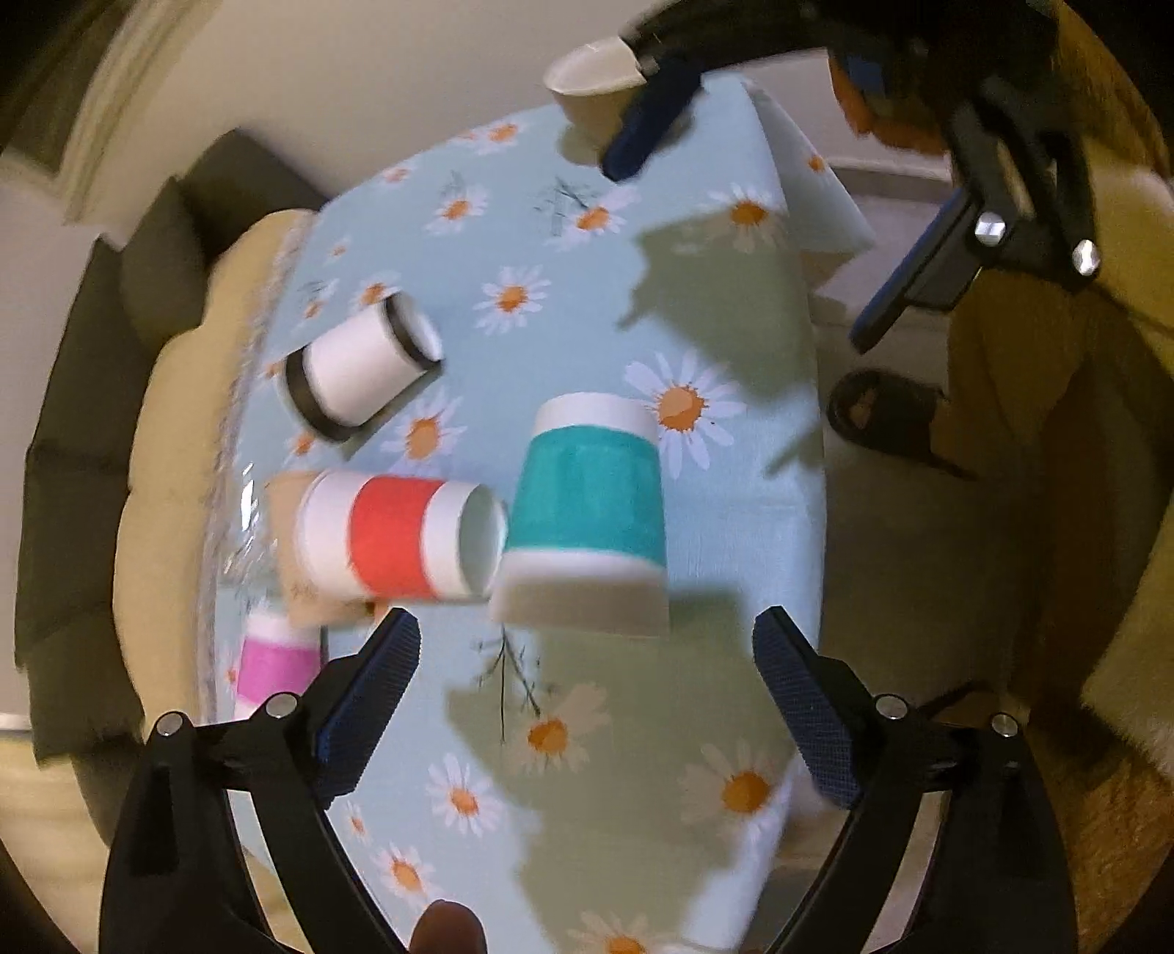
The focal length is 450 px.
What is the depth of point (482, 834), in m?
0.200
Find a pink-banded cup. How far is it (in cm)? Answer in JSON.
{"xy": [276, 663], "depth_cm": 21.8}
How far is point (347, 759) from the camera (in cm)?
6.9
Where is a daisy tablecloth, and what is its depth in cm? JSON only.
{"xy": [698, 735], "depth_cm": 17.8}
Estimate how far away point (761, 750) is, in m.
0.167
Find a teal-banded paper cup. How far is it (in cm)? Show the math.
Pixel: (587, 508)
Opposite edges: (512, 506), (664, 517)
Span in pixels = √((664 - 512)² + (517 - 506)²) = 152 px
Real span ≈ 5.6 cm
Distance = focal length × real span / span in pixels = 450 × 5.6 / 152 = 16.6 cm
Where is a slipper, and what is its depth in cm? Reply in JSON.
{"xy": [879, 414], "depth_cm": 50.7}
